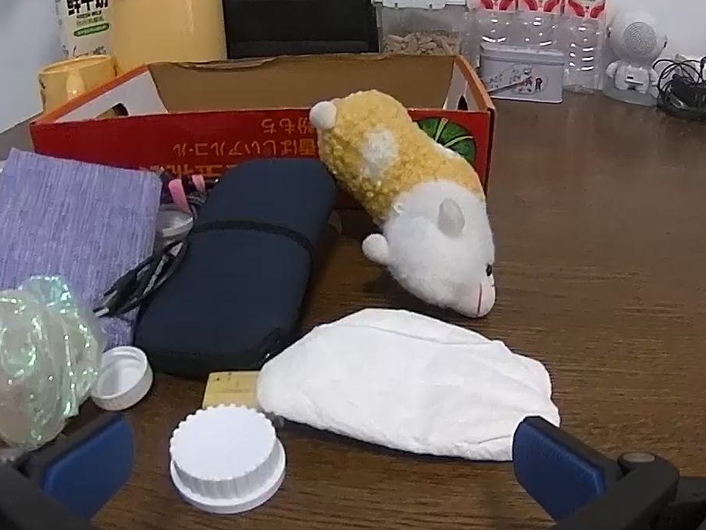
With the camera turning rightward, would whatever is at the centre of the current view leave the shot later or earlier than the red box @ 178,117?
Later
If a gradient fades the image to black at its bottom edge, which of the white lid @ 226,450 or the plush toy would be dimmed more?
The white lid
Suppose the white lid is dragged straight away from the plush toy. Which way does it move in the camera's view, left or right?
Left
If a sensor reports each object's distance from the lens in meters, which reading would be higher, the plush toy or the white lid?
The plush toy
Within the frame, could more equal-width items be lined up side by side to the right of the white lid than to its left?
Yes
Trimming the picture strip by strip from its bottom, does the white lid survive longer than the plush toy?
No
